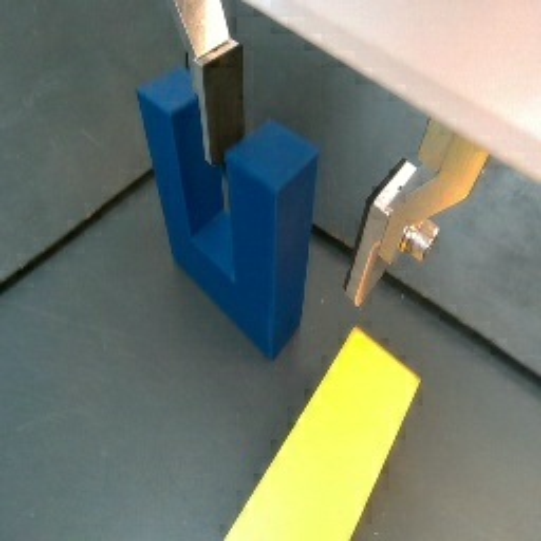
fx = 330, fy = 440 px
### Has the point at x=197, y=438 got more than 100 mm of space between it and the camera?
yes

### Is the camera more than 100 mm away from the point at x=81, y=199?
yes

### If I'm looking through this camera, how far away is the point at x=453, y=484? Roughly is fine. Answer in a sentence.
The point at x=453, y=484 has a depth from the camera of 171 mm.

